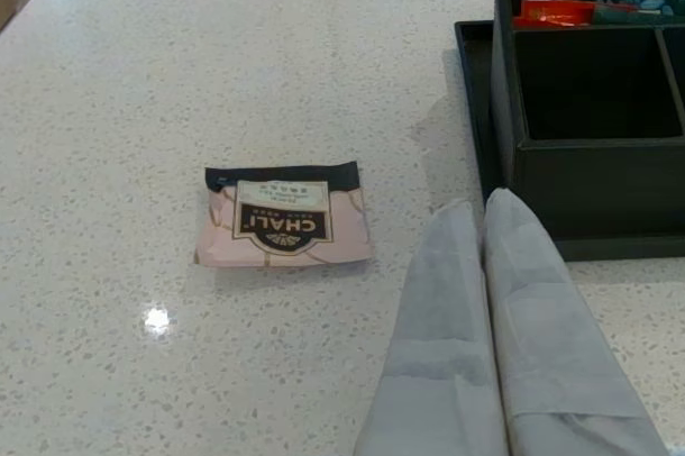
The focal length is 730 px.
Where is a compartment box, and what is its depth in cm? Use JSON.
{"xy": [673, 124], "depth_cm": 35.6}
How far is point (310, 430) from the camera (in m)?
0.308
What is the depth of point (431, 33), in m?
0.562
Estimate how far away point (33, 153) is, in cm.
46.0
